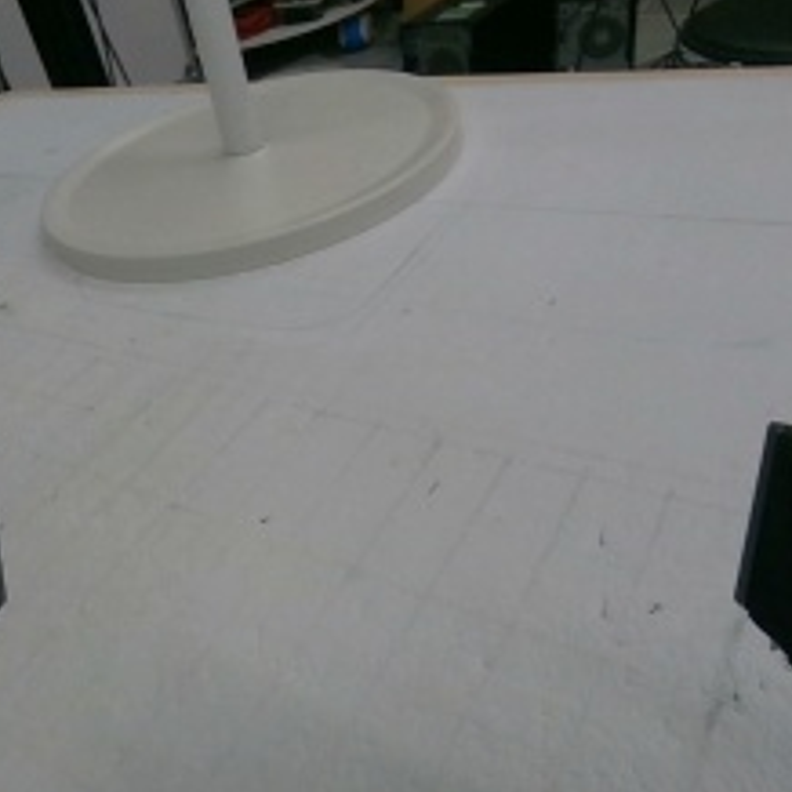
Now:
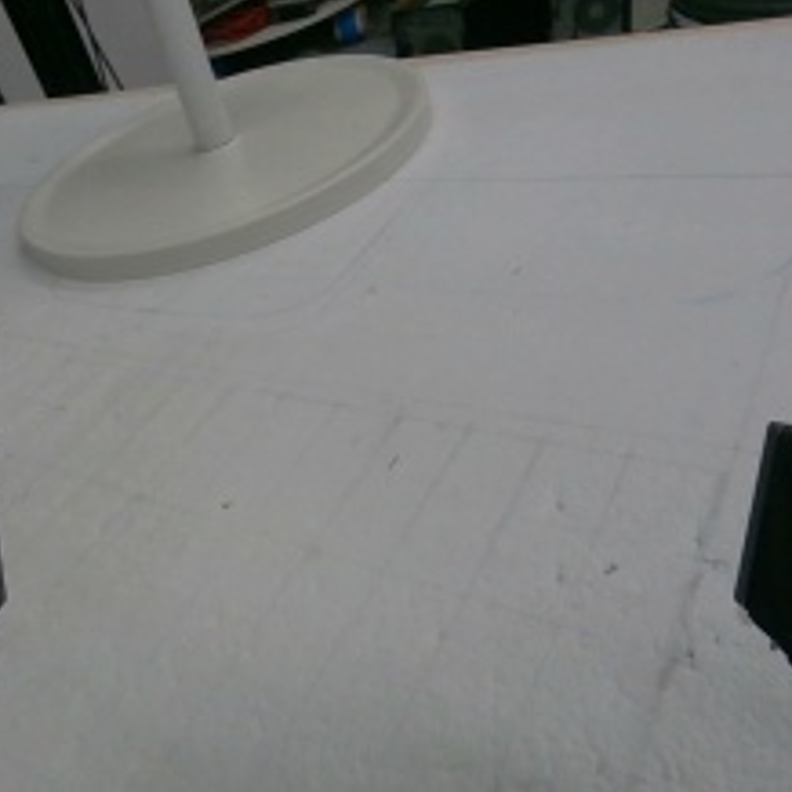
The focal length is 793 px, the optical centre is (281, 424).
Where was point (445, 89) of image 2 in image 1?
[475, 111]
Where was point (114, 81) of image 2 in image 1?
[121, 76]
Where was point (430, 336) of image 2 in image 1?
[467, 361]
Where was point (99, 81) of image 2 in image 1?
[106, 75]
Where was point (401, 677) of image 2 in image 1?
[448, 704]
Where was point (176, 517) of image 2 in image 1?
[213, 529]
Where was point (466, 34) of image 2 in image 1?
[473, 51]
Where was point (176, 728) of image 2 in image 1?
[220, 743]
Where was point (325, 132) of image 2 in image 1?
[357, 147]
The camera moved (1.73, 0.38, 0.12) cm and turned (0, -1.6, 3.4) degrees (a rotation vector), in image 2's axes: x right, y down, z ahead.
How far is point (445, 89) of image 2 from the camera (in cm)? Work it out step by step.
Match in image 1: (475, 111)
Lens distortion: small
With the camera's turn undone = (475, 111) rotated by (0, 1.6, -3.4) degrees = (480, 97)
Shift in x = 480 - 445 = 35 px
Pixels from centre = 480 - 281 = 199 px
Depth = (focal length * move right - pixels from centre * move ahead) / shift = (793 * 1.73 - 199 * 0.12) / 35 = (1371.89 - 23.88) / 35 = 1348.01 / 35 = 38.5 cm
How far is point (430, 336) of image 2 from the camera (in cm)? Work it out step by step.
Match in image 1: (467, 361)
Lens distortion: small
With the camera's turn undone = (467, 361) rotated by (0, 1.6, -3.4) degrees = (486, 349)
Shift in x = 486 - 430 = 56 px
Pixels from centre = 486 - 281 = 205 px
Depth = (focal length * move right - pixels from centre * move ahead) / shift = (793 * 1.73 - 205 * 0.12) / 56 = (1371.89 - 24.6) / 56 = 1347.29 / 56 = 24.1 cm
